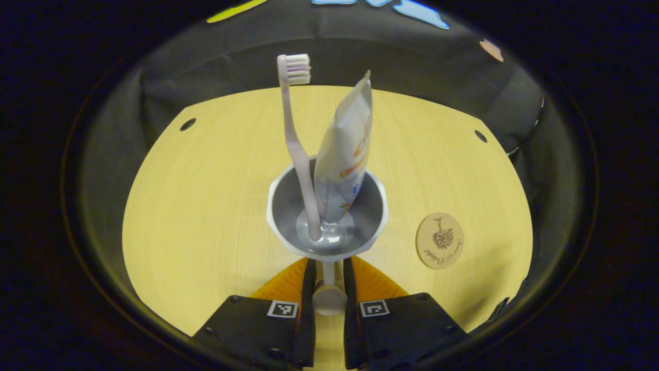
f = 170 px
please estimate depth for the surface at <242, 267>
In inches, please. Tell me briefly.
The range from the camera to the surface at <242, 267> is 6.6 inches.

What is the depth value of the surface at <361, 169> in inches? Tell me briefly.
The camera sees the surface at <361, 169> at a depth of 3.3 inches.

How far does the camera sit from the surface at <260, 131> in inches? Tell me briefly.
Along the camera's viewing axis, the surface at <260, 131> is 11.1 inches out.

